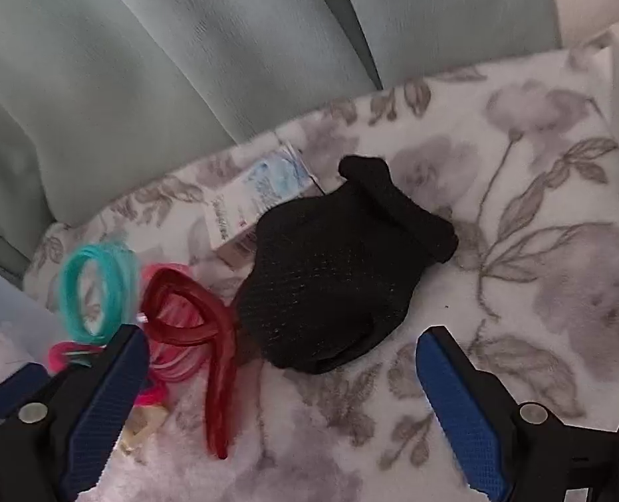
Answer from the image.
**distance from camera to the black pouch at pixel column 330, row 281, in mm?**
160 mm

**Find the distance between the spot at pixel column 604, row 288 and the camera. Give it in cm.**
13.0 cm

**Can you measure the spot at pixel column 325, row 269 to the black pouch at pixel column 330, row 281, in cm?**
0.5 cm

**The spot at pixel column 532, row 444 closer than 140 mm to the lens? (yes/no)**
Yes

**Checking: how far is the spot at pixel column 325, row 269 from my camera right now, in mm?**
161 mm

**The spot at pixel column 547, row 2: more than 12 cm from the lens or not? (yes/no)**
Yes

